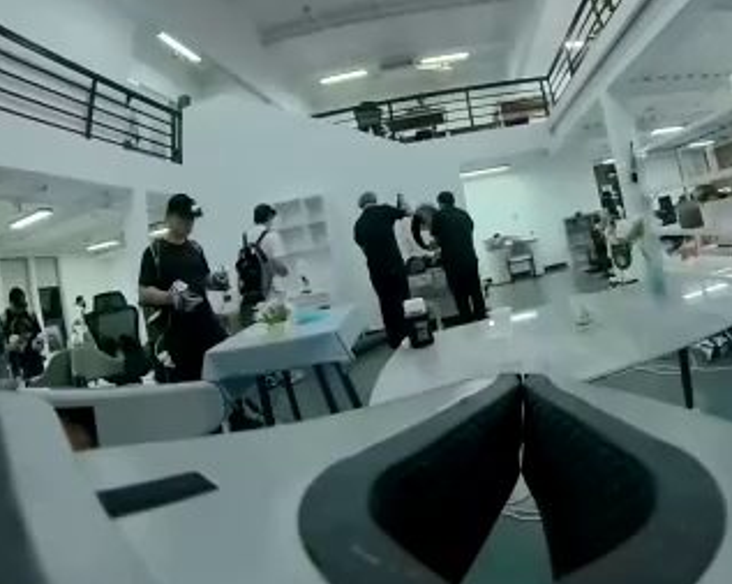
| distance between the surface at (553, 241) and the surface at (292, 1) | 676.6 centimeters. |
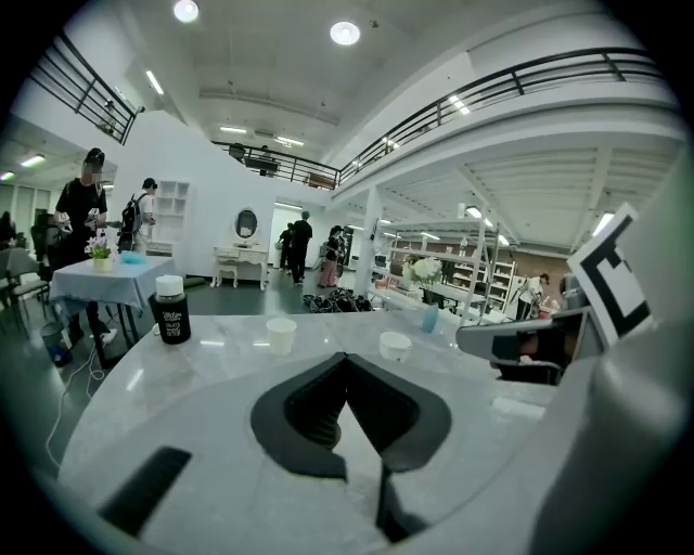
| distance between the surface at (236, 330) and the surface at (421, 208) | 502.9 centimeters. |
